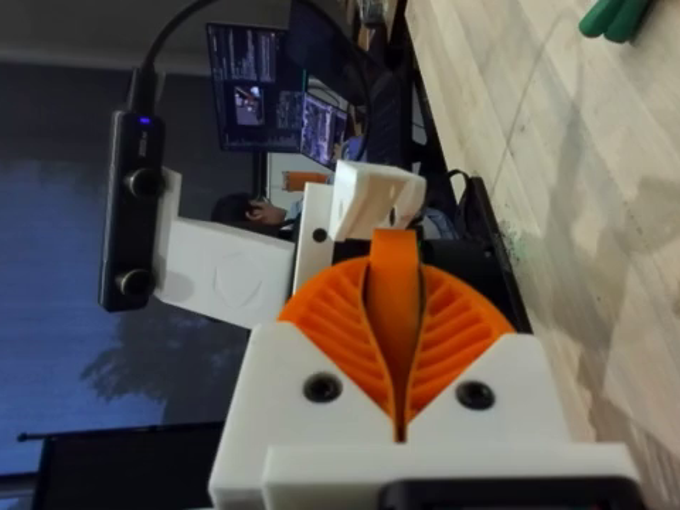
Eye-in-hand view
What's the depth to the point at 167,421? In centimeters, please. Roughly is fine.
193cm.
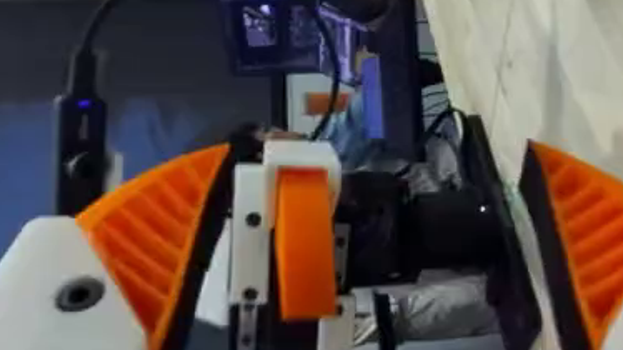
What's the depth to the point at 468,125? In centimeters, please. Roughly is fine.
54cm.
